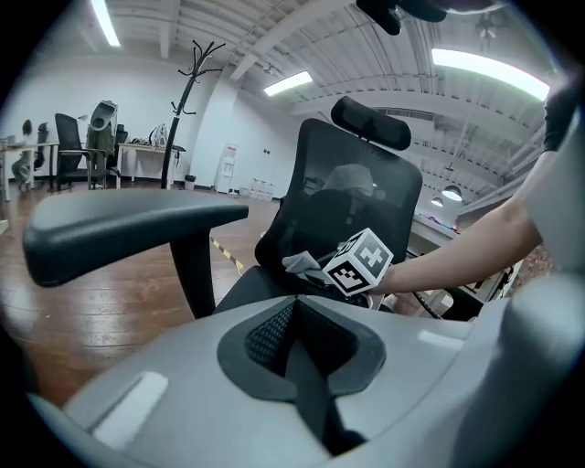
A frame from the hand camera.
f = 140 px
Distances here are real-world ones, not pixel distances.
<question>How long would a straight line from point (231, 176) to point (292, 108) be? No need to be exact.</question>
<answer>About 2.7 m.</answer>
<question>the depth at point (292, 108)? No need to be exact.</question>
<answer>About 3.2 m.</answer>
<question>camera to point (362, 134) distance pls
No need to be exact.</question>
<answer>About 0.5 m.</answer>
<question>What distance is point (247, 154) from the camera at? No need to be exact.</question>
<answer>About 3.2 m.</answer>
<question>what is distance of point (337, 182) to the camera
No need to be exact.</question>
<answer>About 0.4 m.</answer>
